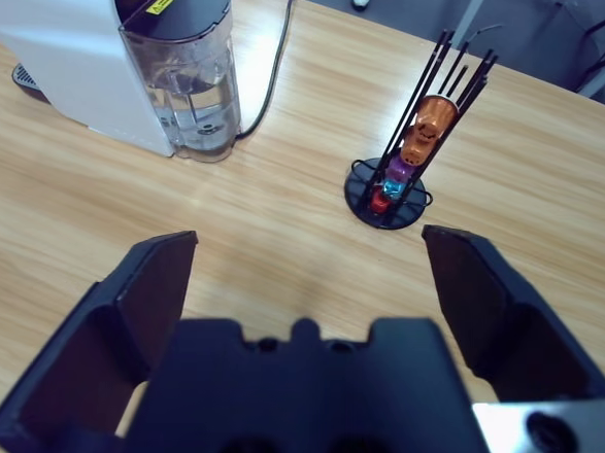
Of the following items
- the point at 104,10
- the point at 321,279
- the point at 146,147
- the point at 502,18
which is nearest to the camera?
the point at 104,10

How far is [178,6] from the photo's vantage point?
28.5cm

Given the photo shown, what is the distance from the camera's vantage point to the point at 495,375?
8.0cm

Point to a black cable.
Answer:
(273, 74)

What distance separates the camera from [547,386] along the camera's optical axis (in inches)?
2.48

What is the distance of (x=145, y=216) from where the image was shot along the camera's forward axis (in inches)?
14.73

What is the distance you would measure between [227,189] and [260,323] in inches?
6.99

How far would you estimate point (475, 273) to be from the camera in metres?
0.086

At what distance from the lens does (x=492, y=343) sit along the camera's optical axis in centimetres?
7.7

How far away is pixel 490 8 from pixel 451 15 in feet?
1.130

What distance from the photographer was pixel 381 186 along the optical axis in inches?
14.55

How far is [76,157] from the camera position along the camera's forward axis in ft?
1.320

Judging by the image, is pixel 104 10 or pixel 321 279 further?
pixel 321 279

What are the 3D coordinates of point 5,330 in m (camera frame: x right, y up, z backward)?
(-0.307, -0.108, -0.303)

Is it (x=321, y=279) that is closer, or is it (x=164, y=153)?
(x=321, y=279)

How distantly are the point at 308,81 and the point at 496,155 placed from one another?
31.3cm

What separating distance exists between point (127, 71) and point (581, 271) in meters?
0.585

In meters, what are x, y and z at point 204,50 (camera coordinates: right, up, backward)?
(-0.088, 0.158, -0.287)
